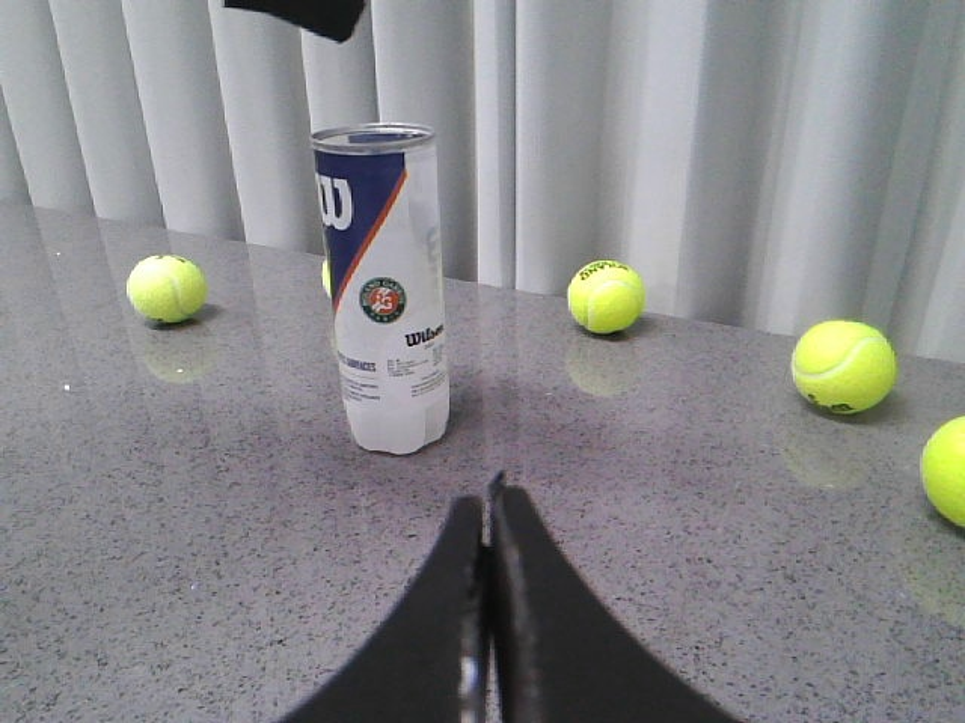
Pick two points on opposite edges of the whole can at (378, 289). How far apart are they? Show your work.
Actual size: about 6.9 cm
Edges: (331, 295), (442, 282)
Size in pixels = sqrt((442 - 331)^2 + (295 - 282)^2) = 112 px
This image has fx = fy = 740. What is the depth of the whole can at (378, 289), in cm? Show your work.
Depth = focal length * actual size / size in pixels = 740 * 6.9 / 112 = 45.6 cm
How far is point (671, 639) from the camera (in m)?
0.357
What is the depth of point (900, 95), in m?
0.589
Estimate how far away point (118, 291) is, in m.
0.824
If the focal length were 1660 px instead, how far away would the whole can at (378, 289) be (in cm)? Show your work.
Depth = focal length * actual size / size in pixels = 1660 * 6.9 / 112 = 102.3 cm
